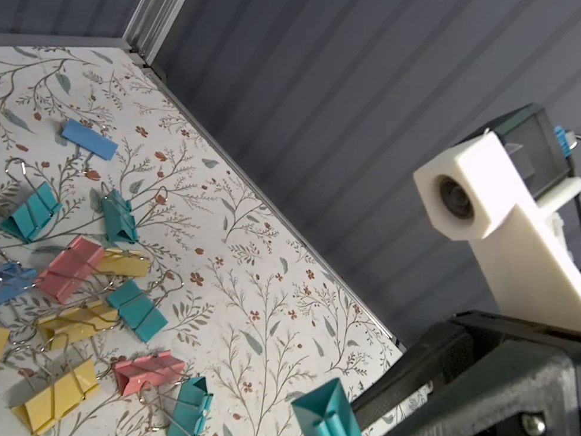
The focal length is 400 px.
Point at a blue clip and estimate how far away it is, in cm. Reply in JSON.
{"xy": [322, 410], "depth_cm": 13.2}
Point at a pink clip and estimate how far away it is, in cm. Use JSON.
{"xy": [153, 371], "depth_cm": 33.6}
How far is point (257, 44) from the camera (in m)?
0.621
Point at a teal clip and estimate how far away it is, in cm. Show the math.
Location: (137, 309)
Edge pixels: (119, 288), (156, 333)
Size in the image = sqrt((156 - 119)**2 + (333 - 288)**2) = 58 px
Physical size ~ 5.0 cm
Distance from the camera = focal length * physical size / size in the image = 400 * 5.0 / 58 = 34.5 cm
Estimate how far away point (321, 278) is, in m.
0.612
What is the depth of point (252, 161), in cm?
70.0
